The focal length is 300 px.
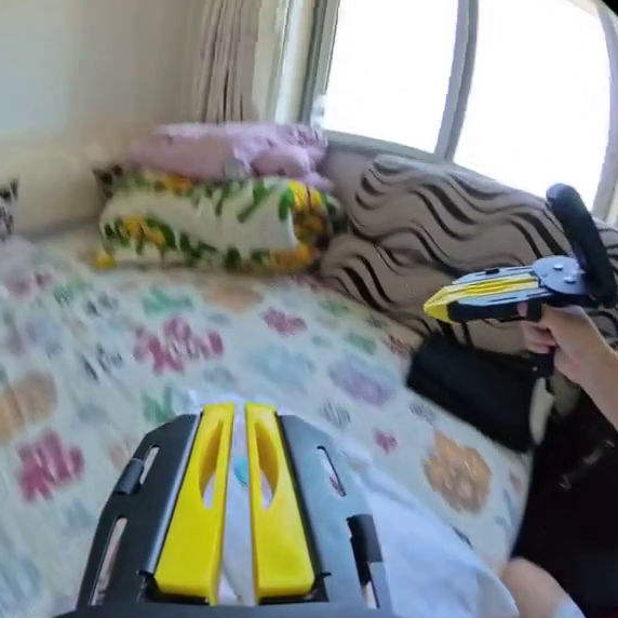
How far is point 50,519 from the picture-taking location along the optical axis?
240 mm

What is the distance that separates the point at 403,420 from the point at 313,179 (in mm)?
1009

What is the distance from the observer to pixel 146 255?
3.448 feet

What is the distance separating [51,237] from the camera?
124.5 cm

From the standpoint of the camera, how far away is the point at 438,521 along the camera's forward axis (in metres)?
0.42

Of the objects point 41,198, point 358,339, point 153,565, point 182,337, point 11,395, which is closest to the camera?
point 153,565

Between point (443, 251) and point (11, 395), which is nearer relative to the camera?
point (11, 395)

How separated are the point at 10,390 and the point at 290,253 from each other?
3.265 feet

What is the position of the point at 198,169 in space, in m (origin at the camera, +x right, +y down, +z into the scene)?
(-0.393, -0.568, 1.106)

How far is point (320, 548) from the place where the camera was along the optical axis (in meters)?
0.06

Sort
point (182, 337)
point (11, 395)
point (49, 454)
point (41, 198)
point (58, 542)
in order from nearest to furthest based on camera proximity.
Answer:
point (58, 542), point (49, 454), point (11, 395), point (182, 337), point (41, 198)

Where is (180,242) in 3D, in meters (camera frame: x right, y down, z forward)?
(-0.468, -0.273, 1.100)

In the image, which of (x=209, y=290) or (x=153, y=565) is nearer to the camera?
(x=153, y=565)

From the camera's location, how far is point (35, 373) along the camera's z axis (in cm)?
46.6

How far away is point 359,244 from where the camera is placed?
117.6 cm

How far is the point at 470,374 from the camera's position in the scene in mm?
769

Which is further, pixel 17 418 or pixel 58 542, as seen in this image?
pixel 17 418

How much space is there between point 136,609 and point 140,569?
13mm

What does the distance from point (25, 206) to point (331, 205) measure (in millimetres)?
1497

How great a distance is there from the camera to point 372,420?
23.47 inches

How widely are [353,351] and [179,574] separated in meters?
0.79

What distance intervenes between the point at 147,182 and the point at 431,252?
3.756 feet

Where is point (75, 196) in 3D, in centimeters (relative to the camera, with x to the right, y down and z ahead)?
(-121.2, -72.7, 133.9)
